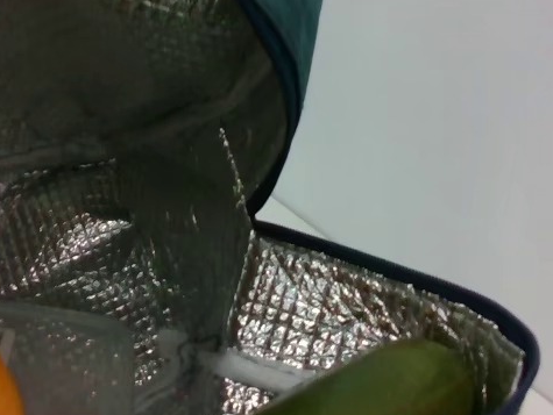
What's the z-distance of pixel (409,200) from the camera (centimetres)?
Close to 42.1 centimetres.
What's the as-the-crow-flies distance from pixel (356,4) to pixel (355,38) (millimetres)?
I get 20 millimetres.
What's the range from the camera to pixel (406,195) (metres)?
I'd say 0.420 metres.
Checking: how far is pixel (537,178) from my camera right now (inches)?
13.7 inches, roughly.
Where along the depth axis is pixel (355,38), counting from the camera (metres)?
The depth is 0.414 metres.
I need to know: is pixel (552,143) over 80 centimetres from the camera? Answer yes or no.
No.
